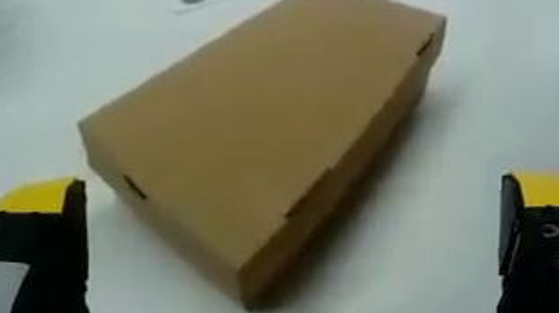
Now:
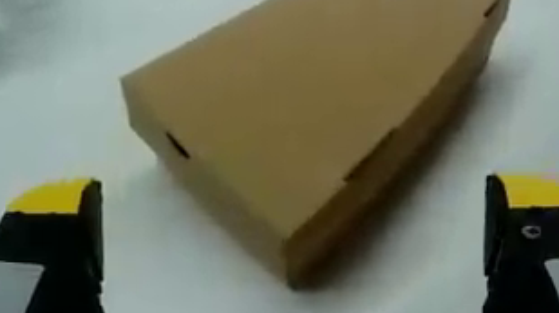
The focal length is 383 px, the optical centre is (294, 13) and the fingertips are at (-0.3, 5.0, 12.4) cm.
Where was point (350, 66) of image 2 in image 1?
[289, 109]
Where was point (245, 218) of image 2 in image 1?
[200, 252]
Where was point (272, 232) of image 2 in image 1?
[224, 265]
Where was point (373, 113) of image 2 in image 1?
[312, 151]
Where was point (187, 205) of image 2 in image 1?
[146, 239]
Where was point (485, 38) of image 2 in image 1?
[419, 75]
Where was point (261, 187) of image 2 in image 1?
[213, 225]
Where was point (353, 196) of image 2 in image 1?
[294, 230]
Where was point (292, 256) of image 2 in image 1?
[245, 282]
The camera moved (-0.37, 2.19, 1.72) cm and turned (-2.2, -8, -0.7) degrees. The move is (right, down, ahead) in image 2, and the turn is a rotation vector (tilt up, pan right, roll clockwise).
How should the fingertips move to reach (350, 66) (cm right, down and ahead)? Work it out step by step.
Match in image 1: (289, 109)
Lens distortion: too large to triangulate
Depth ≈ 23.1 cm
Right of the camera = (x - centre x) * depth / focal length = (350 - 294) * 23.1 / 383 = 3.4 cm
Down from the camera = (y - centre y) * depth / focal length = (66 - 13) * 23.1 / 383 = 3.2 cm
From the fingertips = (right, down, depth) - fingertips = (3.4, 3.2, 23.1) - (-0.3, 5.0, 12.4) = (3.7, -1.8, 10.7) cm
If I closed now, would that point be between the fingertips? no
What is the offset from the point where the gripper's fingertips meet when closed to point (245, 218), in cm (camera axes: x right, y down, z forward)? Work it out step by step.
Match in image 1: (200, 252)
Lens distortion: too large to triangulate
Depth ≈ 16.3 cm
Right of the camera ≈ -2.4 cm
Down from the camera ≈ 9.8 cm
From the fingertips = (right, down, depth) - fingertips = (-2.4, 9.8, 16.3) - (-0.3, 5.0, 12.4) = (-2.1, 4.8, 3.9) cm
If I closed now, would that point be between the fingertips? no
